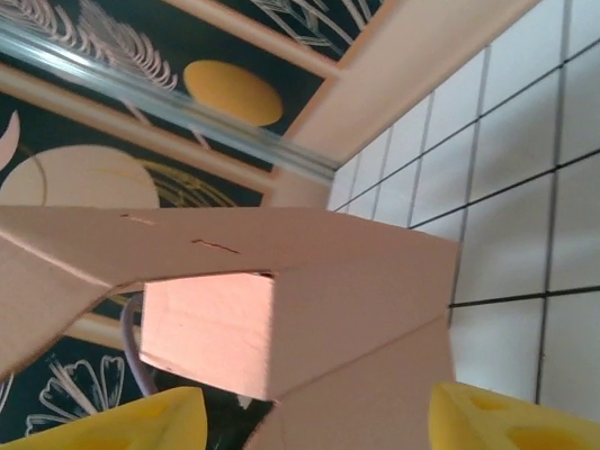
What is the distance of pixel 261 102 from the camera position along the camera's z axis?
0.789 metres

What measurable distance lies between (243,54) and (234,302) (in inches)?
24.55

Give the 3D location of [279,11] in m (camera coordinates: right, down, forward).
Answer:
(-0.026, -0.276, 0.586)

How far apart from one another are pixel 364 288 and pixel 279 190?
0.730m

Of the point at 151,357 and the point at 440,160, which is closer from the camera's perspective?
the point at 151,357

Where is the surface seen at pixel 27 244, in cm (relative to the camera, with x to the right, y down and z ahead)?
(-7.3, 0.5, 11.9)

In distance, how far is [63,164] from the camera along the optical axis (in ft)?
2.518

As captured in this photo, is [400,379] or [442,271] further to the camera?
[442,271]

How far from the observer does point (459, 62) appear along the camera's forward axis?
543mm

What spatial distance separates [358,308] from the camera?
16.6 centimetres

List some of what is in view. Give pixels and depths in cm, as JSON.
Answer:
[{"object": "box", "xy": [363, 342], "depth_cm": 16.8}]

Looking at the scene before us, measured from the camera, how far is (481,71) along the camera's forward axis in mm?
489

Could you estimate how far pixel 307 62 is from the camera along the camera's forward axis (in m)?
0.661

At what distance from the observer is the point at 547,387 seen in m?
0.275

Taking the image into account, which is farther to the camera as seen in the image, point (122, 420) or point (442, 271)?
point (442, 271)

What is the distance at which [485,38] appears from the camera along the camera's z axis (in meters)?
0.505

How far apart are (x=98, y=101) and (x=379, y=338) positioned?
0.791 metres

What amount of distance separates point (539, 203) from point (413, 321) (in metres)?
0.199
